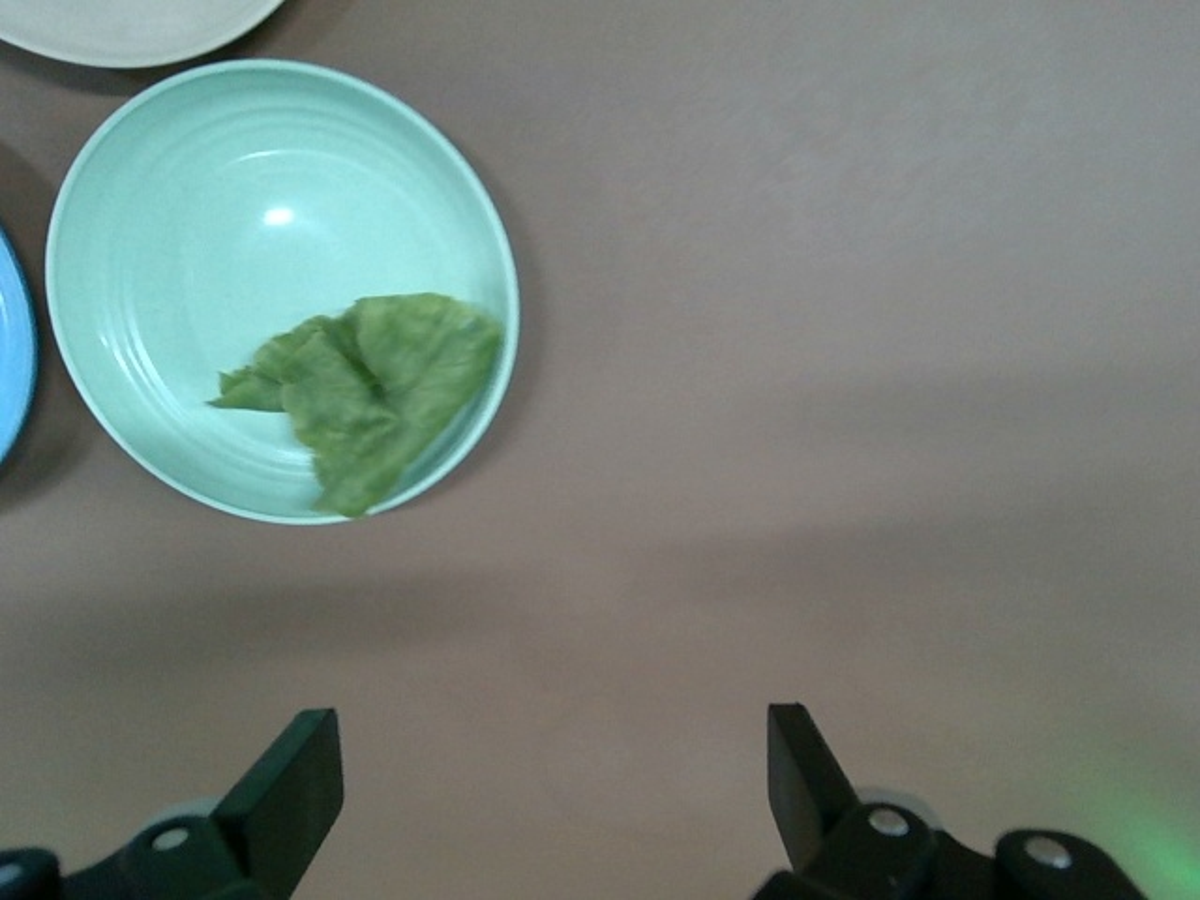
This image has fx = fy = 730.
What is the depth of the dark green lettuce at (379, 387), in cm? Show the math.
Actual size ≈ 7.6 cm
Edges: (311, 319), (433, 441)
Size in the image = √((433 − 311)² + (441 − 319)²) = 173 px
Distance from the camera = focal length × actual size / size in the image = 730 × 7.6 / 173 = 32.1 cm
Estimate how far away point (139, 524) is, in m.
0.350
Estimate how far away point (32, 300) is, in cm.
32.1
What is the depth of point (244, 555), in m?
0.357
